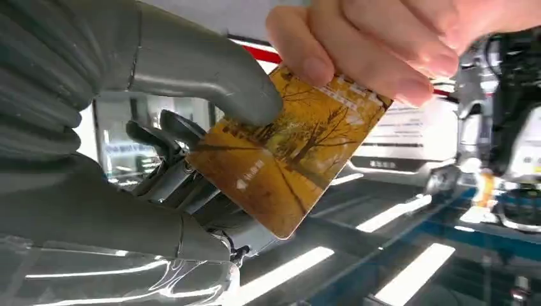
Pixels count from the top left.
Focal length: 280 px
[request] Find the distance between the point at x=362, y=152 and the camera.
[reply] around 811.7 cm
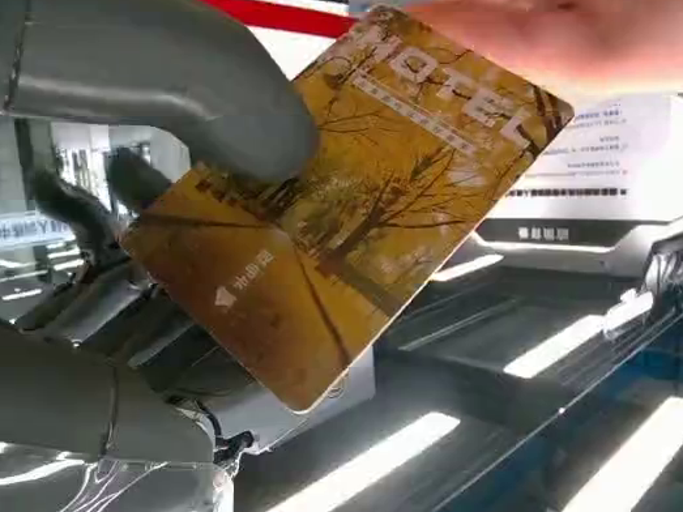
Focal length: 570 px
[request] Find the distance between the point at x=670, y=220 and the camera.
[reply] around 700.0 cm
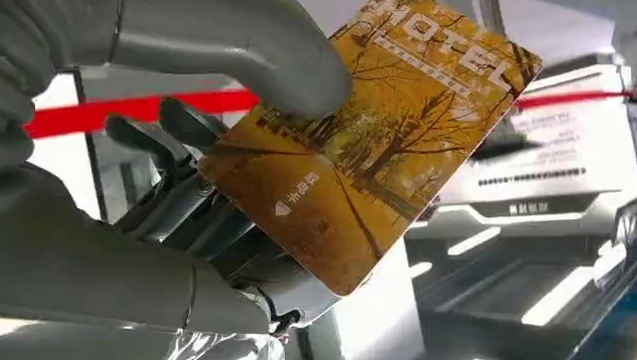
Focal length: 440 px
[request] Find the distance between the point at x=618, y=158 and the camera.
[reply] around 662.0 cm
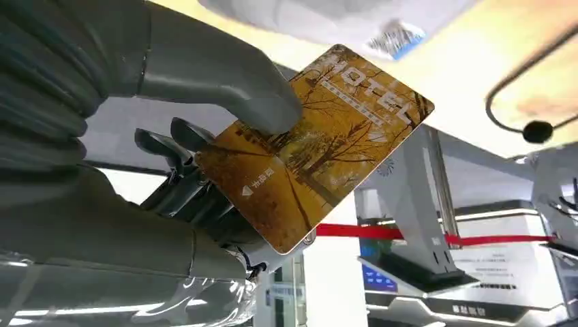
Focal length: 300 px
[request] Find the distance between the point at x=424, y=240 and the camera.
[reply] around 120.2 cm
